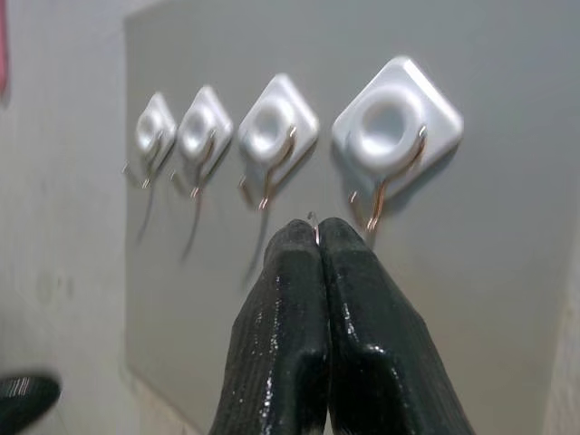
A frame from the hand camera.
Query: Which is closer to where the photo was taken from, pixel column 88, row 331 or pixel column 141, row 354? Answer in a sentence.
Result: Looking at pixel column 88, row 331 and pixel column 141, row 354, the camera sits closer to pixel column 141, row 354.
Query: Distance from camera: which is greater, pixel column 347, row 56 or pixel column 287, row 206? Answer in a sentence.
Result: Seen from the camera, of pixel column 347, row 56 and pixel column 287, row 206 the further one is pixel column 287, row 206.
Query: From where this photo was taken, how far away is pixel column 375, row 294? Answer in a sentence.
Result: From where the picture was taken, pixel column 375, row 294 is about 65 mm away.
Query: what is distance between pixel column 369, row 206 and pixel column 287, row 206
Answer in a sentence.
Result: The actual distance between pixel column 369, row 206 and pixel column 287, row 206 is close to 44 mm.
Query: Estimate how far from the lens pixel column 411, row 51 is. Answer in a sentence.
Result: Relative to the camera, pixel column 411, row 51 sits at a depth of 127 mm.
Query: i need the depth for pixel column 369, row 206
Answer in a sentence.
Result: In camera coordinates, pixel column 369, row 206 has a depth of 140 mm.
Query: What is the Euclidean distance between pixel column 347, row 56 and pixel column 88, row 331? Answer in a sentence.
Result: The direct distance between pixel column 347, row 56 and pixel column 88, row 331 works out to 389 mm.
